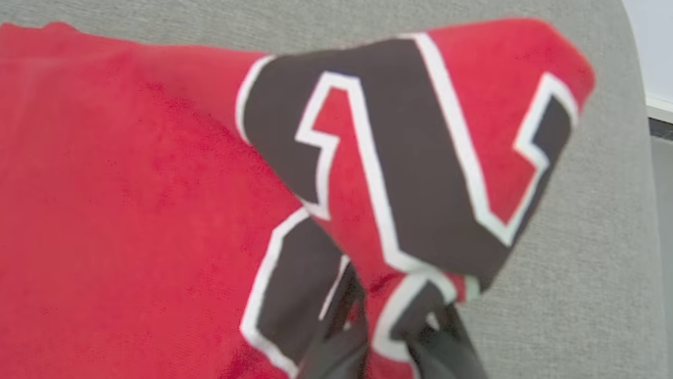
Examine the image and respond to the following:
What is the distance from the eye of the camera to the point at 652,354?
0.218 meters

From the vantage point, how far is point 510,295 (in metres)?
0.216

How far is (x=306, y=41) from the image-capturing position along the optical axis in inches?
9.69

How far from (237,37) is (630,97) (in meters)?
0.233

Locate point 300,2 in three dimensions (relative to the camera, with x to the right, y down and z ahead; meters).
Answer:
(-0.018, -0.094, 0.255)

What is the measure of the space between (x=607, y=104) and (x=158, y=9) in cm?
24.8

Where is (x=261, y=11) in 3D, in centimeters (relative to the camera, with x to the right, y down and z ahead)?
(-3.6, -8.6, 24.8)

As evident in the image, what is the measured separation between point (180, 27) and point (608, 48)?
0.254m

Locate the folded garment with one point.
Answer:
(55, 264)

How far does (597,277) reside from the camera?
0.229 metres

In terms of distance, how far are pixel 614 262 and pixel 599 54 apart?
0.454ft

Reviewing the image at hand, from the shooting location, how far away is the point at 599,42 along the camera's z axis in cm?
30.0

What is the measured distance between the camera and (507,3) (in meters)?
0.291

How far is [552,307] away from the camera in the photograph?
218 mm

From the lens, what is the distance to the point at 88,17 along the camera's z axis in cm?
22.9
